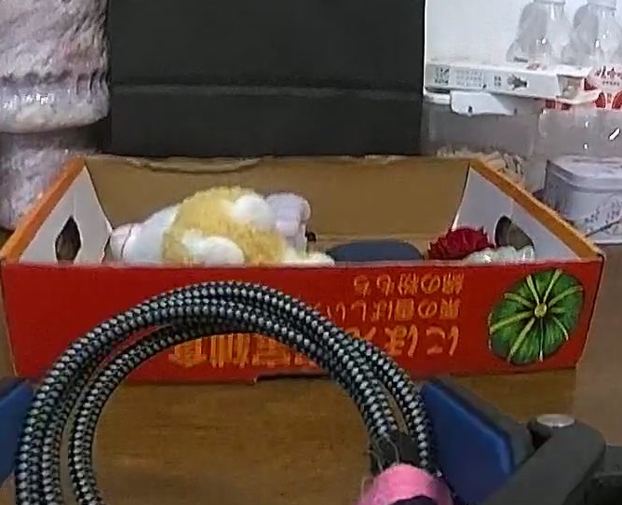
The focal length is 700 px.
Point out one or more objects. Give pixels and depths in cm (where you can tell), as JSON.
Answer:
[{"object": "coiled braided cable", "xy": [223, 340]}, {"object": "red cardboard box", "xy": [418, 315], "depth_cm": 35.6}]

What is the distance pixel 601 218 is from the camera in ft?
1.90

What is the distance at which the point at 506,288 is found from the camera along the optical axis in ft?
1.17

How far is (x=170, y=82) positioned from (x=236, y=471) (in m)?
0.34

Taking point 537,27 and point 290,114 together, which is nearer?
point 290,114

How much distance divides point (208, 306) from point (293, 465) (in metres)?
0.17

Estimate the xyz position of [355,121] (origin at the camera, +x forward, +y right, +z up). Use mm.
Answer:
(549, 36, 104)

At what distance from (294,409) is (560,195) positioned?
368 millimetres

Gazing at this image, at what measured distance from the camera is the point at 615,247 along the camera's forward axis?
0.58m

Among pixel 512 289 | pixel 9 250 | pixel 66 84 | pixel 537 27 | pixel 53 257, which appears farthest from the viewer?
pixel 537 27

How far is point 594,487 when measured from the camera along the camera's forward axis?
0.09 metres

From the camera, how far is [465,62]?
573 millimetres

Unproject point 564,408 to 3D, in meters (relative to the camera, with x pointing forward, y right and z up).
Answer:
(0.348, 0.137, -0.083)

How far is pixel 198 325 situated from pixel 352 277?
7.34 inches

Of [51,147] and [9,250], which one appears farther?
[51,147]

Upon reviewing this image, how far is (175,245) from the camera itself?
0.34 metres

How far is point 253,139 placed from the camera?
21.57 inches

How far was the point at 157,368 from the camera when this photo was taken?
0.35 meters
